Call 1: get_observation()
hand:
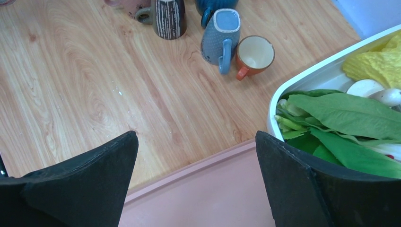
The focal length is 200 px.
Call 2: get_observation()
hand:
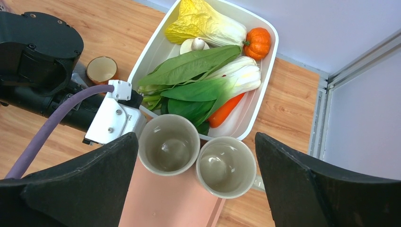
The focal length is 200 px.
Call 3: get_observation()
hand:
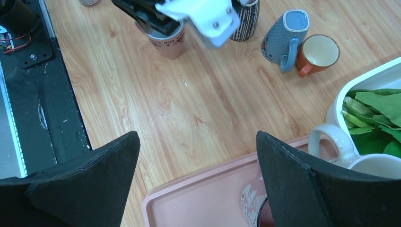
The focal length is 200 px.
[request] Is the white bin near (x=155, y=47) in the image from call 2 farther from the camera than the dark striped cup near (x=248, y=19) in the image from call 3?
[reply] Yes
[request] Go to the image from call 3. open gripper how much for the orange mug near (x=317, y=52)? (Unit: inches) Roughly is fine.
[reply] 3 in
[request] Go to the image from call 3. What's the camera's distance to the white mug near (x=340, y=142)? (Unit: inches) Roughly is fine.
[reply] 9 in
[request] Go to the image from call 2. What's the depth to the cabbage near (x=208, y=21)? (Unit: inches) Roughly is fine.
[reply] 19 in
